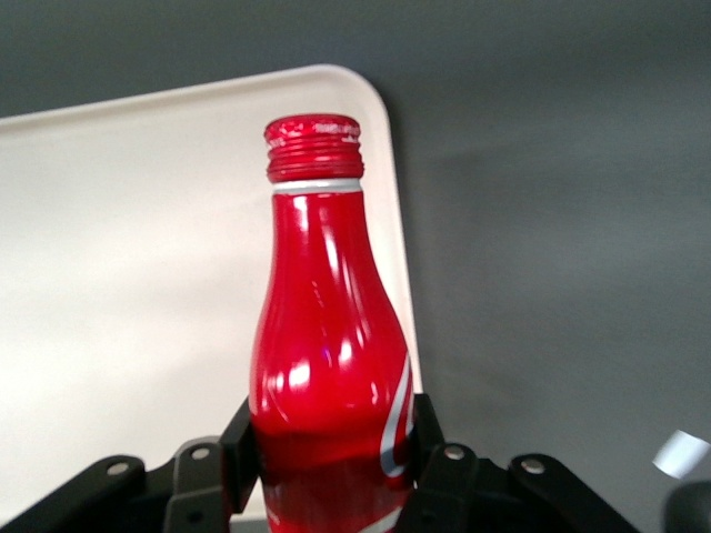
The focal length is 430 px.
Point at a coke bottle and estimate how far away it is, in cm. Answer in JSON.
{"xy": [324, 343], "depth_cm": 12.0}
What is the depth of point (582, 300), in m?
0.257
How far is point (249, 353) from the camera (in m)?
0.272
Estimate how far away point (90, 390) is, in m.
0.282
